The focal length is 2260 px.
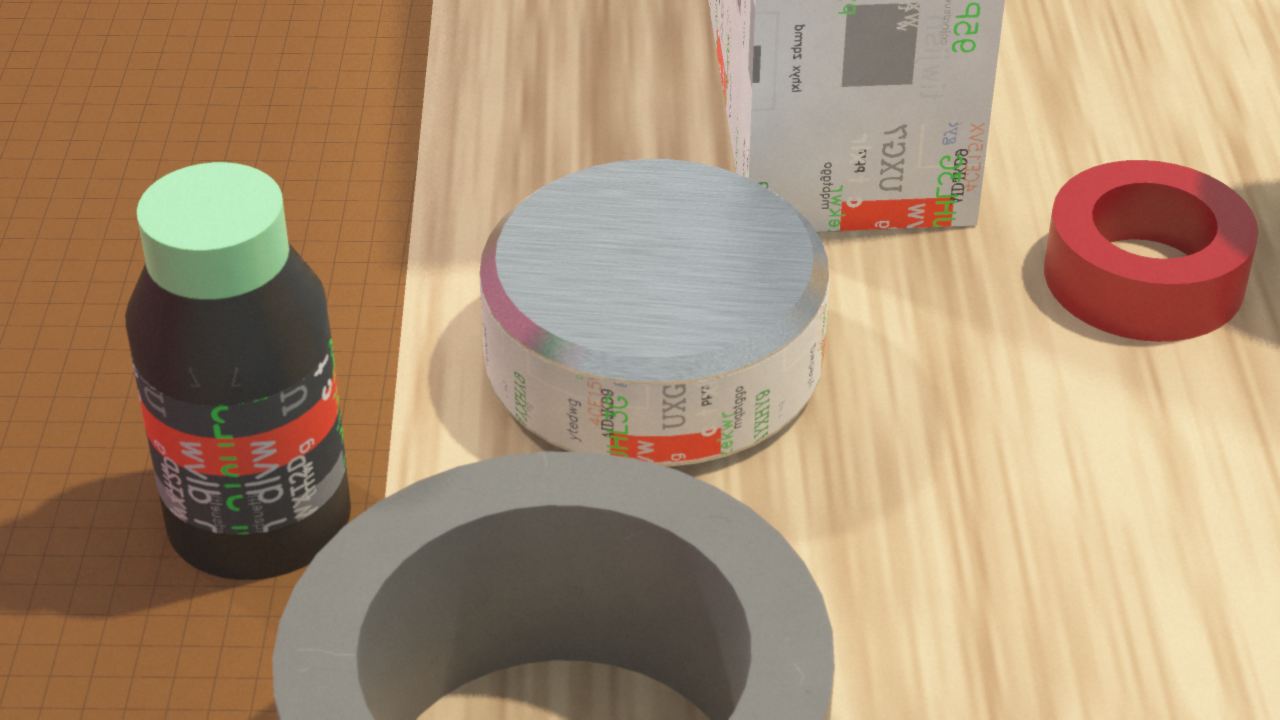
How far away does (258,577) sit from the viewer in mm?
513

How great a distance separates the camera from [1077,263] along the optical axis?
573 millimetres

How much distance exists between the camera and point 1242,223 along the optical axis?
1.906 feet

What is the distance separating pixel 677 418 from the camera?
525 mm

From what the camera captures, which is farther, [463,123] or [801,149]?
[463,123]

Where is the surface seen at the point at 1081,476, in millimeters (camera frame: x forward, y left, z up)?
(538, -105, -28)

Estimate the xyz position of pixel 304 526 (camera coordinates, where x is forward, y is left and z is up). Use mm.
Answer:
(509, 76, -38)

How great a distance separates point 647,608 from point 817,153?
0.162 m

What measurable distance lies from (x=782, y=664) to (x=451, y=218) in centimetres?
22.2

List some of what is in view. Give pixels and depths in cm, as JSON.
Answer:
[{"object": "can", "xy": [654, 311], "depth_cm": 53.0}, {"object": "bottle", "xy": [235, 376], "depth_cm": 47.3}]

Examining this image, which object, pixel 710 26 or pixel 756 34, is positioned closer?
pixel 756 34

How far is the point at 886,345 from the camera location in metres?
0.574

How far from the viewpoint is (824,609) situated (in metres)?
0.441

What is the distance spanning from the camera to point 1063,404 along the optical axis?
557 millimetres

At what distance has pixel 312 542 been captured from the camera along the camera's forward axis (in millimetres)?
514

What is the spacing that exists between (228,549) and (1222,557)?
226 millimetres

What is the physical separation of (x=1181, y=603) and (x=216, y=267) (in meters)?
0.226

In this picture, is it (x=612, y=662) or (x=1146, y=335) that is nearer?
(x=612, y=662)
